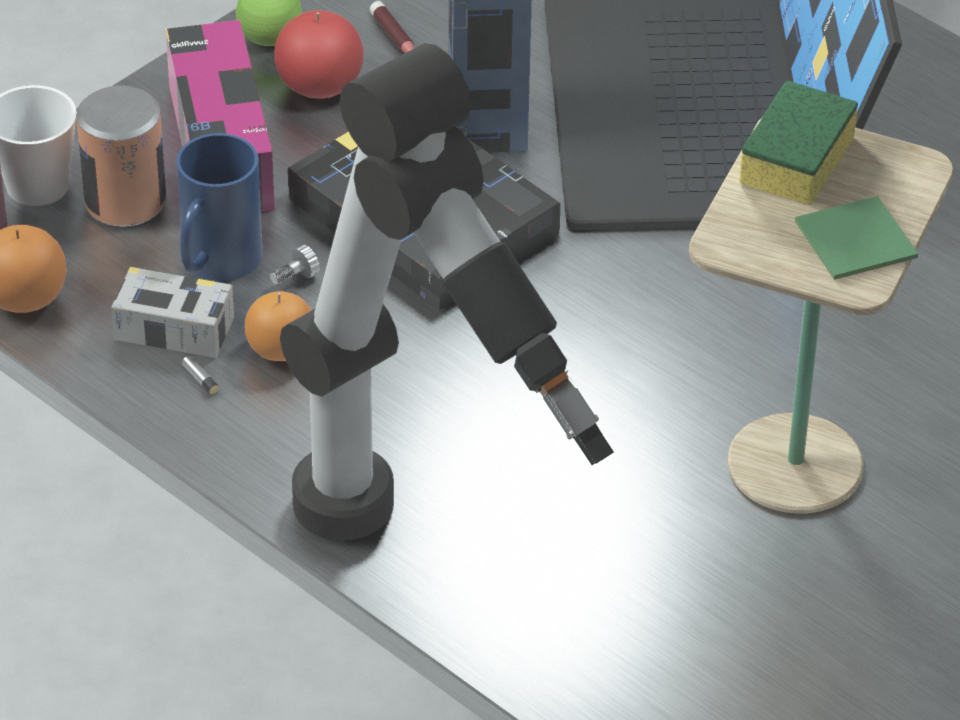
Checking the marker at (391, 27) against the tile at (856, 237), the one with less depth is the tile.
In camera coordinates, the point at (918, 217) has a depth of 2.64 metres.
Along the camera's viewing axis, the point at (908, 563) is 2.77 metres out.
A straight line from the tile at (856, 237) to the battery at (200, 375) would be 0.61 metres long.
